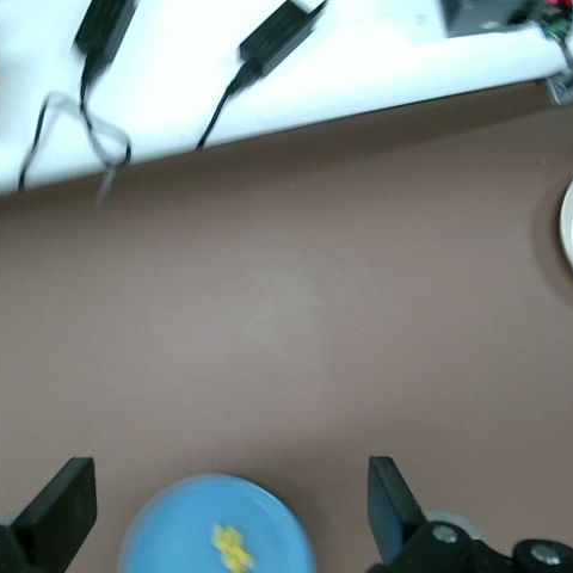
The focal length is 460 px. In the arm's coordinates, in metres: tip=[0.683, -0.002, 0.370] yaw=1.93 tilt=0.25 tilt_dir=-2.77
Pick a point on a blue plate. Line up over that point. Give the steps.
Blue plate: pixel (209, 524)
Where the gripper would land: (257, 396)
Offset right in the picture ~ -0.056 m
Offset up in the picture ~ -0.137 m
Picture right, in the arm's axes = (cos(yaw), sin(yaw)) = (cos(1.93), sin(1.93)) = (-0.352, 0.936)
Picture up, in the arm's axes = (-sin(yaw), cos(yaw)) = (-0.936, -0.352)
Move = offset right * picture right + offset up * picture up = -0.056 * (-0.352, 0.936) + (-0.137) * (-0.936, -0.352) = (0.148, -0.004) m
New position = tip + move = (0.683, -0.002) + (0.148, -0.004) = (0.831, -0.006) m
Distance to move = sqrt(0.148**2 + (-0.004)**2) = 0.148 m
Already lined up (within 0.02 m)? 0.148 >= 0.02, so no
